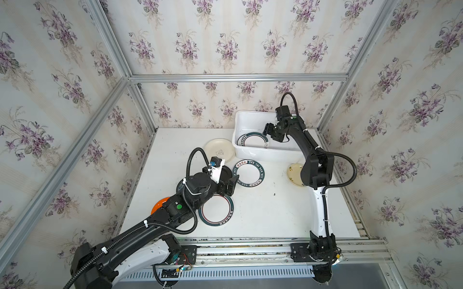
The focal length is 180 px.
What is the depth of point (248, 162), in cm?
104.2
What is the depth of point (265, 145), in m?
1.118
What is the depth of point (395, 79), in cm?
74.4
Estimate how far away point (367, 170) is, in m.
0.886
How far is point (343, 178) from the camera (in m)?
1.047
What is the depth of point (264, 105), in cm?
117.2
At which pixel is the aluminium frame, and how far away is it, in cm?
(345, 77), 98.8 cm
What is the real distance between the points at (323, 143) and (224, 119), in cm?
69.7
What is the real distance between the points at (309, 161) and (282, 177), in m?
0.403
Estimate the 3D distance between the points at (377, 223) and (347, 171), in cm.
30.0
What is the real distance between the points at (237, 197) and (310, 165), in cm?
44.2
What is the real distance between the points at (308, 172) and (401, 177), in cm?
42.5
